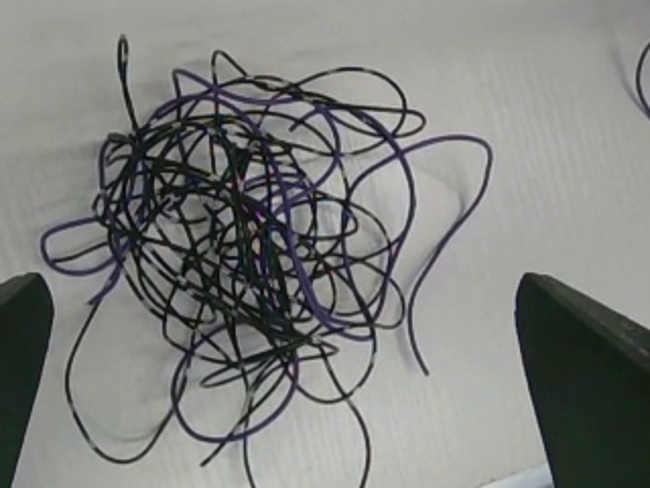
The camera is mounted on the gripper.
How much distance lies between the point at (581, 430) and the point at (263, 238), point to point? In centimeters, please. No need to be exact. -> Approximately 17 centimeters.
What's the z-distance of the point at (49, 326) from the camera? In centimeters, please. No need to be exact. -> About 15 centimeters.
Work out how far the point at (252, 230) is from the camera's viewpoint. In centimeters, please. No need to be exact. -> 28 centimeters from the camera.
How much farther away does the point at (403, 486) sit than the point at (581, 430)? In centimeters, please. No need to be exact. -> 19 centimeters, approximately.
i need the depth for the point at (449, 141)
In centimeters, please. No need to be exact. -> Close to 32 centimeters.
So how far away from us is the point at (263, 238) in this picture? In centimeters, please. No need to be exact. -> Roughly 28 centimeters.
